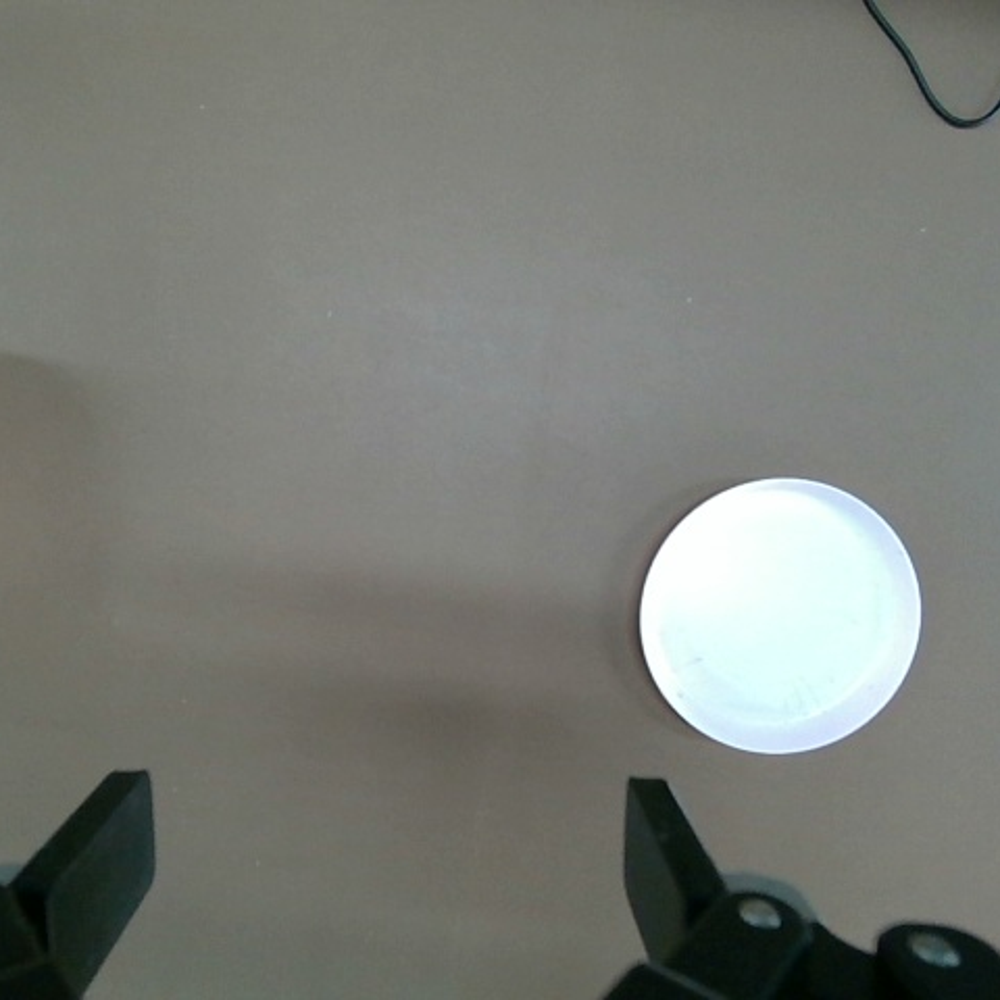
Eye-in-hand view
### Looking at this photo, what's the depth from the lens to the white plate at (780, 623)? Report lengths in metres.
Around 0.547 metres.

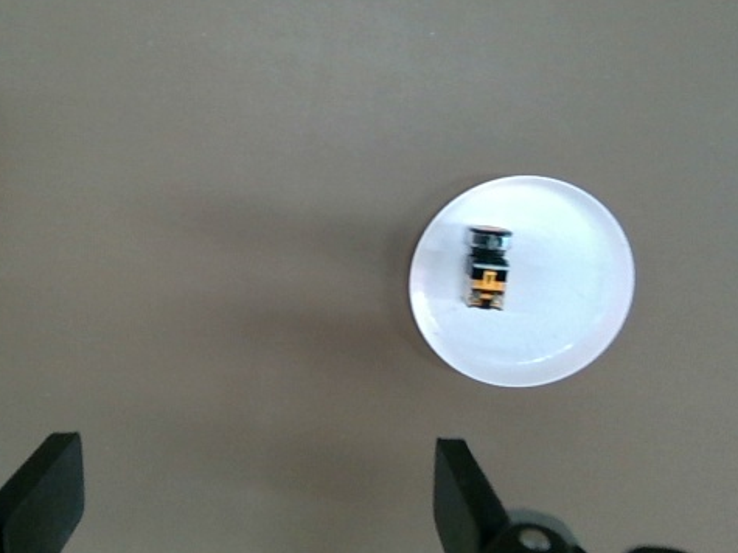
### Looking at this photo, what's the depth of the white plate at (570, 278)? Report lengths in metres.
Around 0.514 metres.

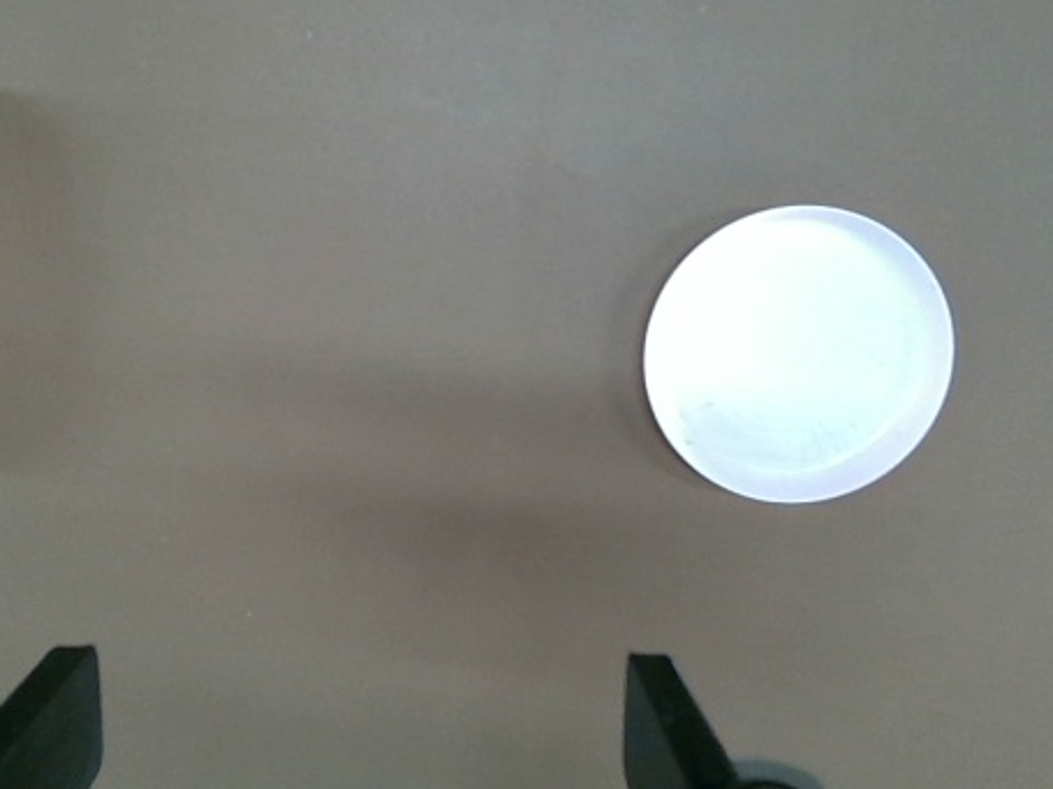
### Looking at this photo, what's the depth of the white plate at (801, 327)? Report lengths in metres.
Around 0.559 metres.

